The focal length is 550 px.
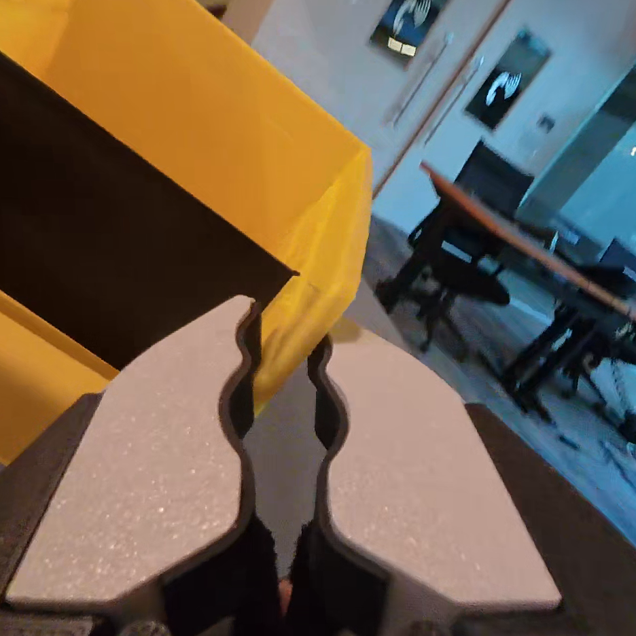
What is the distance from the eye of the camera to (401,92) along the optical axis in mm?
4898

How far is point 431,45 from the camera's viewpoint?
15.613ft

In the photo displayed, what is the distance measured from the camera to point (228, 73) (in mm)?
340

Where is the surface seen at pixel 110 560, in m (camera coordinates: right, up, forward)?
(-0.026, -0.030, 0.065)

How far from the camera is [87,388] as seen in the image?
121 mm

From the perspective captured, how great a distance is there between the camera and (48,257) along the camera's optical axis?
0.594ft

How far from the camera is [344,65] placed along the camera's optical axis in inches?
184.04

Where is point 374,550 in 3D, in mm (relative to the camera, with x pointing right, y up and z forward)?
(7, -30, 69)

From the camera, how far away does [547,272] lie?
2463 mm

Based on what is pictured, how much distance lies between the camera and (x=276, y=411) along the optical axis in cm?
32.4

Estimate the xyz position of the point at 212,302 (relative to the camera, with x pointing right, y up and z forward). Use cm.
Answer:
(-3.7, 0.5, 18.5)

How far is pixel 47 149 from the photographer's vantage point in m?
0.166
